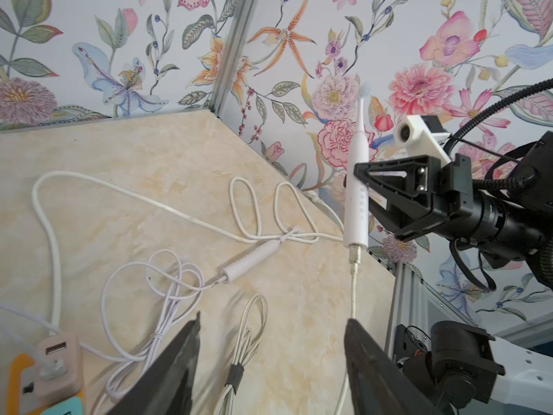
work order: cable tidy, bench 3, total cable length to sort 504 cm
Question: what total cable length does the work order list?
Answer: 504 cm

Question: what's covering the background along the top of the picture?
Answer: a floral patterned covering

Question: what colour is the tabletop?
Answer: the tabletop is a beige, creamy colour.

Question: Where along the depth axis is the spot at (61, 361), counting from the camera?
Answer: It's roughly 18.9 centimeters from the lens.

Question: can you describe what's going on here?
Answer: a robot arm on the right is holding up a slim white wand with a cord hanging from it. several pale cables are looped and bundled on the table, and the dark fingers of the camera's own gripper poke in at the bottom. flowery panels surround the table.

